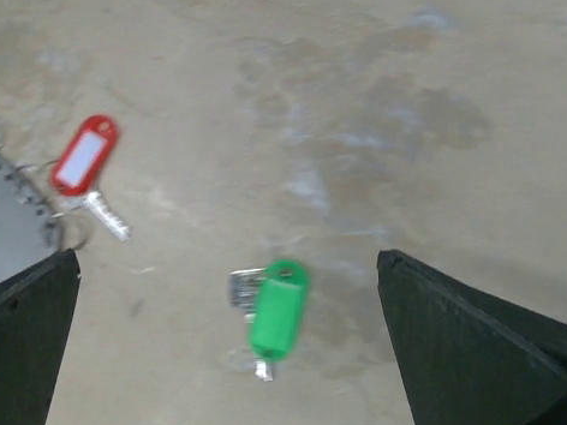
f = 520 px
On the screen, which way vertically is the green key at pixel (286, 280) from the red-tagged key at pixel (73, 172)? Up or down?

Down

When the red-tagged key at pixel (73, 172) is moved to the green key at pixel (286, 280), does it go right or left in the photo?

Right

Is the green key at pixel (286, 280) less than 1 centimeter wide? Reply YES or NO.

NO

